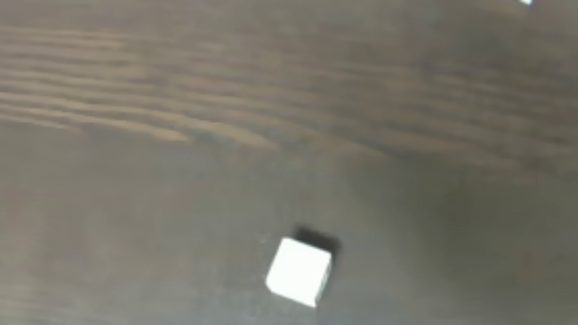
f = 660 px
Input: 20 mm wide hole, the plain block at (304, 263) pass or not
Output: no
